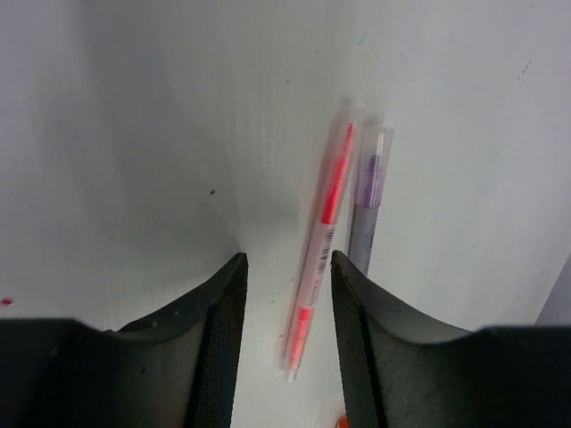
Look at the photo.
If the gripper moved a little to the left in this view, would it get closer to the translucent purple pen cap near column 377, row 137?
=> no
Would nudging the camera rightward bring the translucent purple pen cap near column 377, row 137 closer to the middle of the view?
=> yes
